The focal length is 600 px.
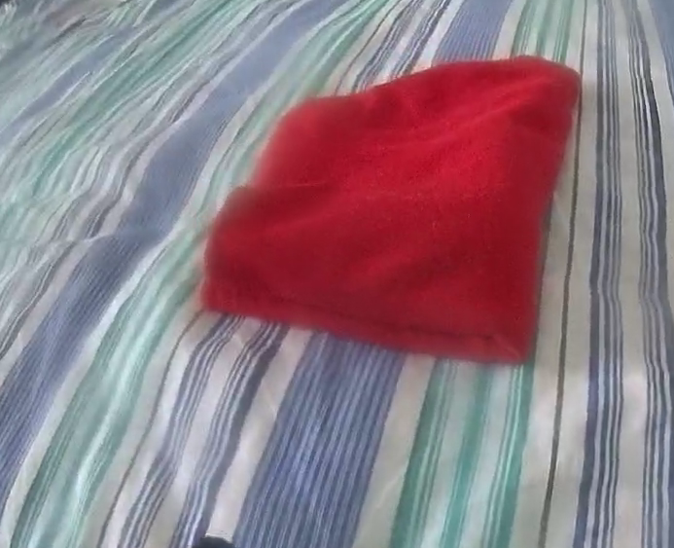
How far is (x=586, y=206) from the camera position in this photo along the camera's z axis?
0.344 m

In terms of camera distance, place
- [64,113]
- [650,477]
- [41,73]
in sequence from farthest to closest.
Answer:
[41,73] > [64,113] > [650,477]

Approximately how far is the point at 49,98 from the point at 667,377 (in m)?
0.733

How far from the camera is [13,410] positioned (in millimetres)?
330

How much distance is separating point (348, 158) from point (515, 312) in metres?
0.178

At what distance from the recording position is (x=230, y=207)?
361mm

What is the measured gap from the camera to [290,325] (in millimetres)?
319

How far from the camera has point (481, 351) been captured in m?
0.282

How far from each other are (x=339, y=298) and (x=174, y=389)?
10.0cm

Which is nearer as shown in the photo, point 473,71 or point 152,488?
point 152,488

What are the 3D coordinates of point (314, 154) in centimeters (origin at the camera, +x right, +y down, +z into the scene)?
(-1.8, -8.5, 42.1)

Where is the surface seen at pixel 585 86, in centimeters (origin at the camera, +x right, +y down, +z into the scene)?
(19.1, -15.8, 43.8)

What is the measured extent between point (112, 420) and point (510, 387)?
21.1cm

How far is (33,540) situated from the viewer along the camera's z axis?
262 millimetres

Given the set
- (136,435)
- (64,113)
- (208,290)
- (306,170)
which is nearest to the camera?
(136,435)

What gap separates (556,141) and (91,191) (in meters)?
0.370

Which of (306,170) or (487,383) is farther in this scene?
(306,170)

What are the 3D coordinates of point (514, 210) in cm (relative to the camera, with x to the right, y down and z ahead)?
(10.0, -3.8, 33.2)

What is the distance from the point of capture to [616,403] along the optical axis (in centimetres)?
24.6

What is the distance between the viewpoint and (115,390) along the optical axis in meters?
0.319

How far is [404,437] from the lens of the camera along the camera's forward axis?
0.849ft

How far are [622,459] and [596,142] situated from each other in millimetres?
242

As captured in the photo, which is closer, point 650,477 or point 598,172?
point 650,477
